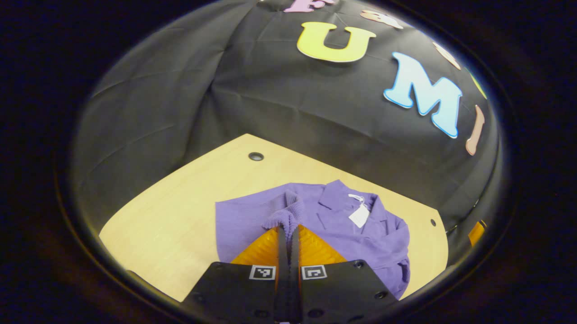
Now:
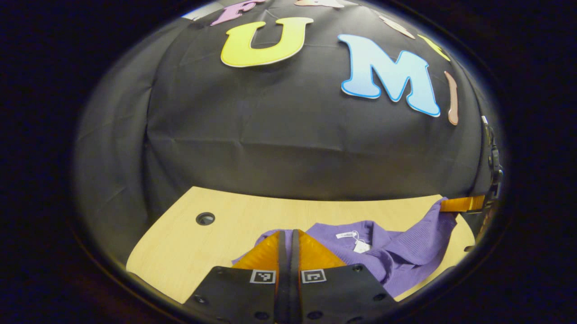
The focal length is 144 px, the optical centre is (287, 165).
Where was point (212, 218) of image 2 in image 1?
[260, 158]
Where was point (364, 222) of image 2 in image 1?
[371, 194]
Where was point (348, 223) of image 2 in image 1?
[359, 191]
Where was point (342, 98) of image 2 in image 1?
[382, 100]
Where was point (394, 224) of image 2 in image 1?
[392, 210]
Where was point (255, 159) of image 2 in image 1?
[306, 125]
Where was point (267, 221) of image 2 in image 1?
[301, 171]
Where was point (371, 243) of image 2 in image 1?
[370, 211]
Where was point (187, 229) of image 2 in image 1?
[239, 160]
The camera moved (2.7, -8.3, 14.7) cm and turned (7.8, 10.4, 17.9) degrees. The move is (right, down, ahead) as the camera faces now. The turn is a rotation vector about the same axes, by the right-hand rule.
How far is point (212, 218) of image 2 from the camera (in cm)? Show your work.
Match in image 1: (260, 158)
Lens distortion: too large to triangulate
Depth by eye ≈ 33.9 cm
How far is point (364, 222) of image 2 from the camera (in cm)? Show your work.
Match in image 1: (371, 194)
Lens distortion: too large to triangulate
Depth by eye ≈ 33.4 cm
